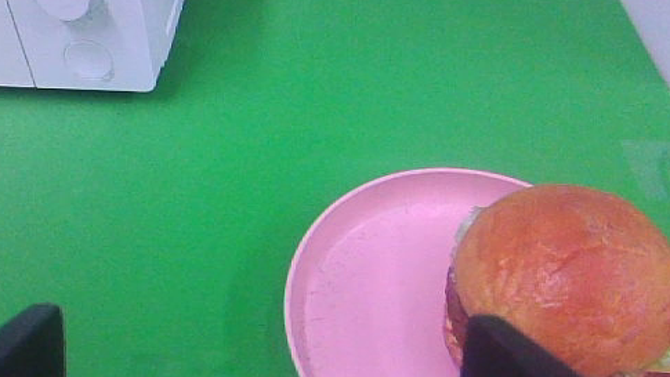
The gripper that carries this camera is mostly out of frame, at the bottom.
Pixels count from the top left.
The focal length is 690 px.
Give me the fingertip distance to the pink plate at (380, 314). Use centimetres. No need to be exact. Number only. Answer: 30
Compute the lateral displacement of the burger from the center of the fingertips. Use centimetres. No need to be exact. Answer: 13 right
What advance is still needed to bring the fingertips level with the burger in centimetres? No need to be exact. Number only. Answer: 15
